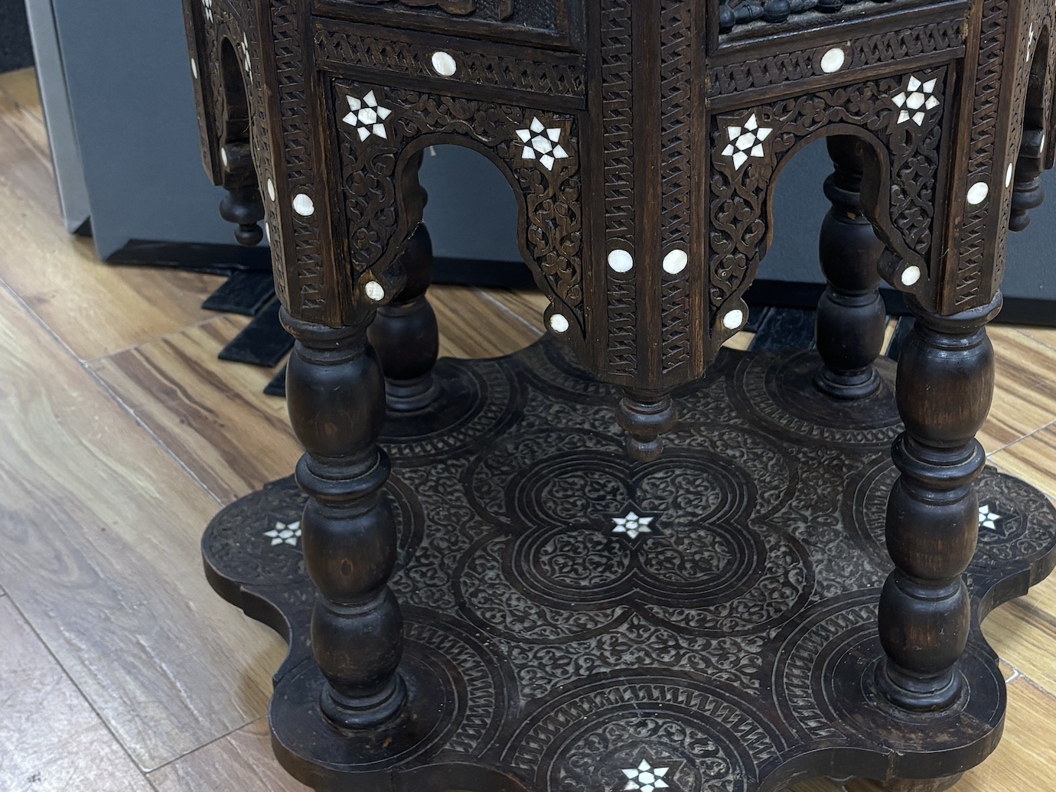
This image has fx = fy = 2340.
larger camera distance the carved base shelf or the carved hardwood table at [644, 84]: carved base shelf
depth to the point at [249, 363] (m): 1.99
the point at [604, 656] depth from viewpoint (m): 1.57
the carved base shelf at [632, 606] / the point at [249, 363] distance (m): 0.52
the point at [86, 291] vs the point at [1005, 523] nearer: point at [1005, 523]
